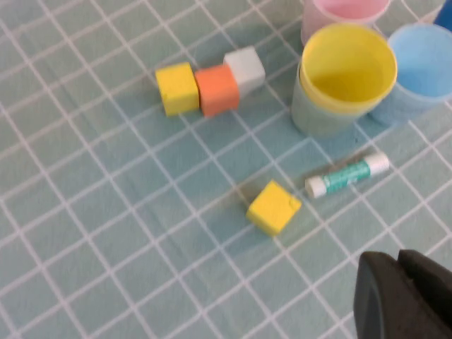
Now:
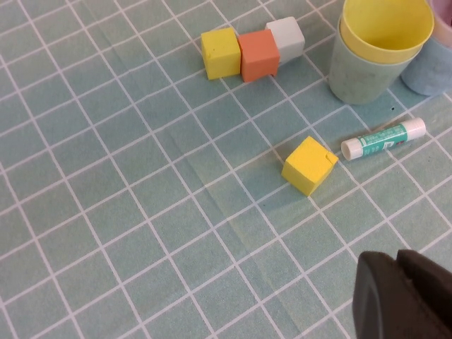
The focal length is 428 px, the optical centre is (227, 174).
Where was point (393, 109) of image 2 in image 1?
[356, 140]
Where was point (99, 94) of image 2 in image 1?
[50, 136]
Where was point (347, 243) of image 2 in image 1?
[312, 284]
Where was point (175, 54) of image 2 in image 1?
[130, 86]
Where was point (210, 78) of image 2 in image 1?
[168, 114]
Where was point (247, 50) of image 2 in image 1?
[205, 88]
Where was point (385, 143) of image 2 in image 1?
[349, 180]
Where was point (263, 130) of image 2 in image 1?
[226, 167]
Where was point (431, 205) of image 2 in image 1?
[394, 240]
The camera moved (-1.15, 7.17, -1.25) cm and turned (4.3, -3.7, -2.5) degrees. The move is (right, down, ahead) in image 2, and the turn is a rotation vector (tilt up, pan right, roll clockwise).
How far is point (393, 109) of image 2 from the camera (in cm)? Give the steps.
In image 1: (356, 140)
Lens distortion: small
Without the rotation = (356, 140) rotated by (-4.3, 3.7, 2.5) degrees = (387, 178)
Shift in y = 178 - 109 = 69 px
Pixels from centre = 178 - 174 = 4 px
Depth = (focal length * move down - pixels from centre * move ahead) / shift = (428 * 7.17 - 4 * (-1.25)) / 69 = (3068.76 - (-5)) / 69 = 3073.76 / 69 = 44.5 cm
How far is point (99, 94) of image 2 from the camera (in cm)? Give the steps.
In image 1: (50, 136)
Lens distortion: small
Without the rotation = (50, 136) rotated by (-4.3, 3.7, 2.5) degrees = (83, 162)
Shift in y = 162 - 94 = 68 px
Pixels from centre = 162 - 174 = -12 px
Depth = (focal length * move down - pixels from centre * move ahead) / shift = (428 * 7.17 - (-12) * (-1.25)) / 68 = (3068.76 - 15) / 68 = 3053.76 / 68 = 44.9 cm
